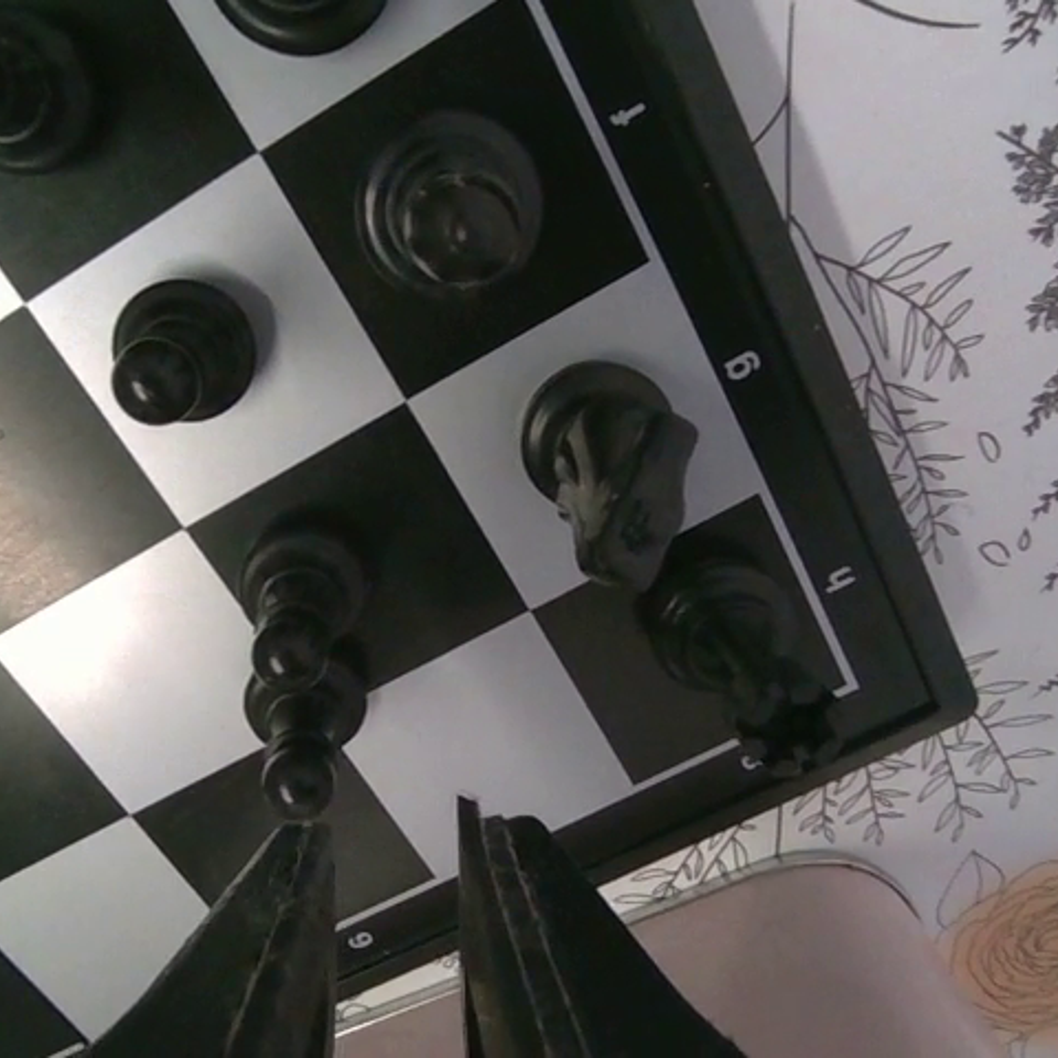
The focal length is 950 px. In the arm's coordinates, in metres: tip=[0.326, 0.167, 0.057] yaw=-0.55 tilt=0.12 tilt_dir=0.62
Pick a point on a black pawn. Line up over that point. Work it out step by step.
Black pawn: pixel (184, 369)
Where the gripper would land: (408, 711)
Offset right in the picture ≈ -0.021 m
Offset up in the picture ≈ 0.049 m
Picture right, in the arm's axes = (cos(yaw), sin(yaw)) = (cos(-0.55), sin(-0.55)) = (0.853, -0.523)
Picture up, in the arm's axes = (-sin(yaw), cos(yaw)) = (0.523, 0.853)
Move = offset right · picture right + offset up · picture up = -0.021 · (0.853, -0.523) + 0.049 · (0.523, 0.853) = (0.008, 0.053) m
New position = tip + move = (0.326, 0.167) + (0.008, 0.053) = (0.334, 0.220) m
Length of the move = √(0.008² + 0.053²) = 0.054 m
Already lined up (within 0.02 m)? 0.054 ≥ 0.02, so no
